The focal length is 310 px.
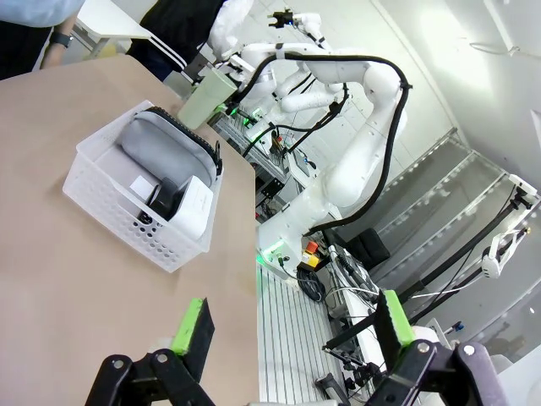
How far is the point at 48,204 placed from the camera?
35.1 cm

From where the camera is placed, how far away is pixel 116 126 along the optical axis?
0.470 meters

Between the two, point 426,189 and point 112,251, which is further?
point 426,189

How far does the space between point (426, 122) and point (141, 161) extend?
4.208 m

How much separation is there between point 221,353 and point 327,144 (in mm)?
3323

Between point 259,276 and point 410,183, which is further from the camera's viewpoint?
point 410,183

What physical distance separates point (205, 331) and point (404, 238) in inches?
167.82

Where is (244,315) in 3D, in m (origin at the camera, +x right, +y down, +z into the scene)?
(-0.034, 0.189, 0.525)

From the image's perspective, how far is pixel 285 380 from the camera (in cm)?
67.4

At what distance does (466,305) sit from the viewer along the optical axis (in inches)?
105.18

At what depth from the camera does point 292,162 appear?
2609 mm

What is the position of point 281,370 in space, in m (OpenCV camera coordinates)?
(0.043, 0.398, 0.687)

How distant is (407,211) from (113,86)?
13.755ft

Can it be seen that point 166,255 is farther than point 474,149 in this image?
No

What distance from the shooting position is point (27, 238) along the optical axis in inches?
11.68

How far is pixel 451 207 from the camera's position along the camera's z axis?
3.543 metres

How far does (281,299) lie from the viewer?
36.96 inches

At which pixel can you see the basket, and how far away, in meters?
[119, 223], 0.401 meters
